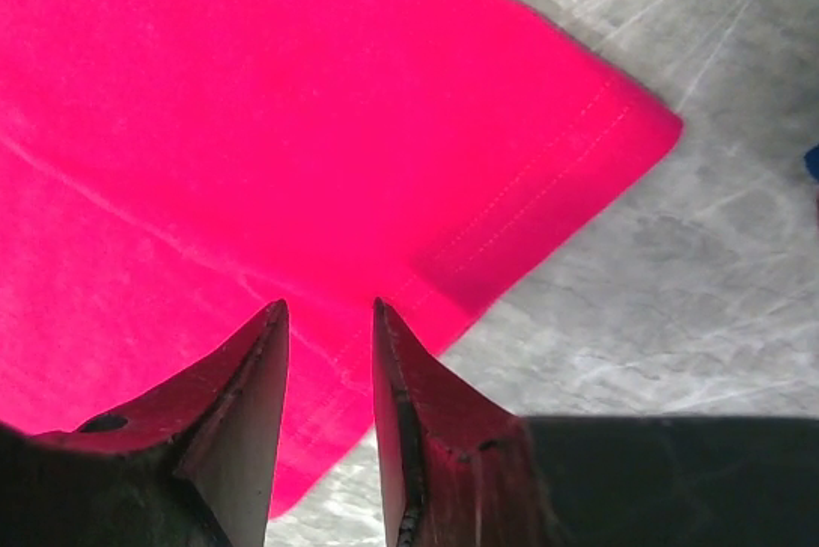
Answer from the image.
> How far does the red cloth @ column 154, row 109 sit to either side of the jaws? Round it.
left by 2in
> Moving forward 1in along where it's aimed, does the hand stay short of the red cloth?
yep
